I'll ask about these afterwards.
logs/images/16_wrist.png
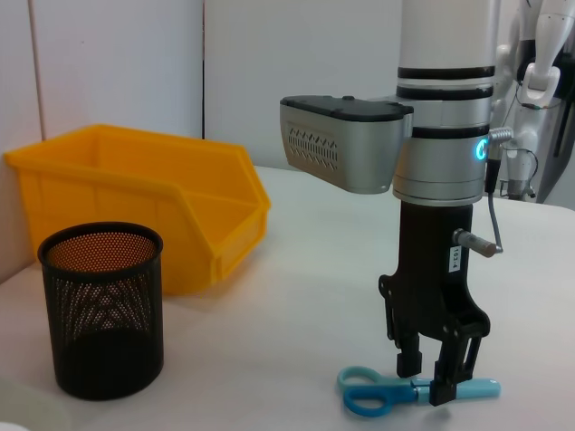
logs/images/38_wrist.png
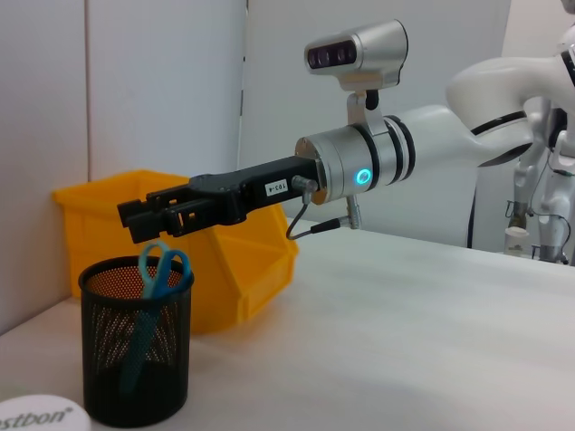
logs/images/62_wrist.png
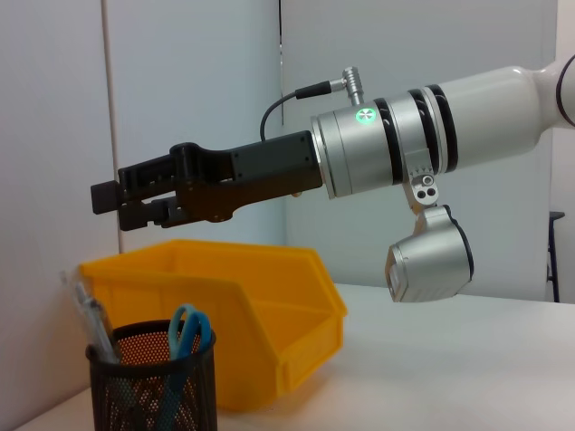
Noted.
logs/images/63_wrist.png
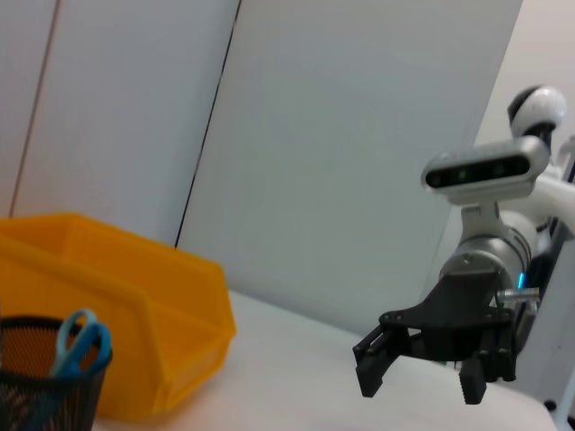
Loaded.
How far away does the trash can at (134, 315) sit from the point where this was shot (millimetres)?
422 millimetres
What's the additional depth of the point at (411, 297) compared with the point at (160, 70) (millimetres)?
151 millimetres
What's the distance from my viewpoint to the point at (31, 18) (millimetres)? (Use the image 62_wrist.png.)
464 millimetres
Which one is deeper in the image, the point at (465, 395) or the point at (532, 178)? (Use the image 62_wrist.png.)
the point at (532, 178)
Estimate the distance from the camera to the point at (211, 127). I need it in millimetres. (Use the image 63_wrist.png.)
891 millimetres
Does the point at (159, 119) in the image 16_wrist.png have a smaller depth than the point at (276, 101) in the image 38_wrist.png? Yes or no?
yes
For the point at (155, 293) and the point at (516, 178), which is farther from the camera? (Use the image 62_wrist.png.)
the point at (516, 178)
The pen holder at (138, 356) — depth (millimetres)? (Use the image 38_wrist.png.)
394 millimetres
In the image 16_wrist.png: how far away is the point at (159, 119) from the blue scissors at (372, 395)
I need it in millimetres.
539 millimetres
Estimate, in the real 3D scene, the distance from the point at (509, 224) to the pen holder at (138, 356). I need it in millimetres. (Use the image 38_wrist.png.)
2368 millimetres
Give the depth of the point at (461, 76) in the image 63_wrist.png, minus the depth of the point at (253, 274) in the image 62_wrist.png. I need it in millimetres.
205 millimetres
